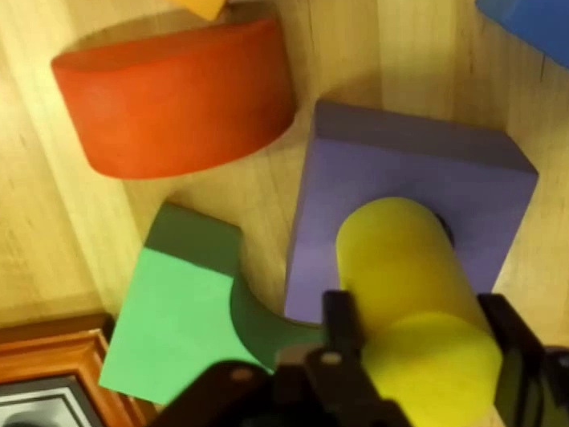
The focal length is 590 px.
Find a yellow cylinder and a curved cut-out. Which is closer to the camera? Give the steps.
Yellow cylinder: at (432, 355), depth ~ 14.2 cm
Curved cut-out: at (179, 98), depth ~ 18.0 cm
Comparison: 14.2 < 18.0
Closer: yellow cylinder
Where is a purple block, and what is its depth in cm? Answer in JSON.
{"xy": [383, 154], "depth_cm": 19.2}
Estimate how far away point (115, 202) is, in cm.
24.4
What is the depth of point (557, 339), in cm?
28.7
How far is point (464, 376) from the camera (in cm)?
14.4
